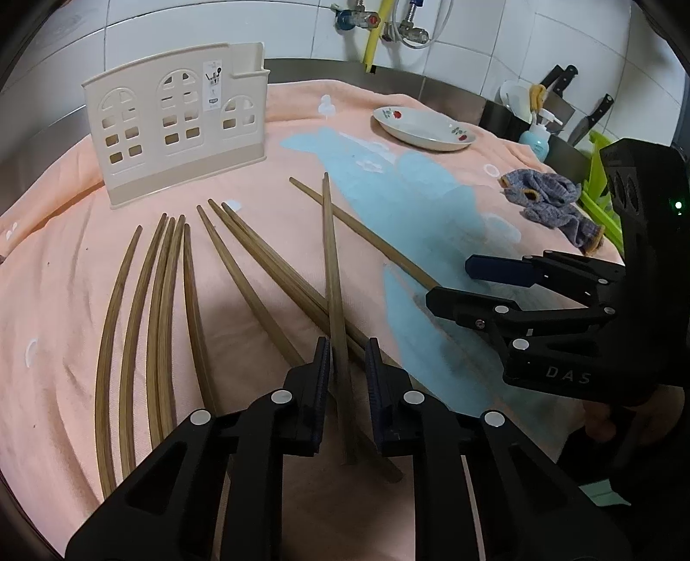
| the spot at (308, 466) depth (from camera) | 0.10 m |
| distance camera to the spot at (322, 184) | 0.25 m |
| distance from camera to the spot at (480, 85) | 0.42 m |
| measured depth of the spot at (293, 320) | 0.14 m |
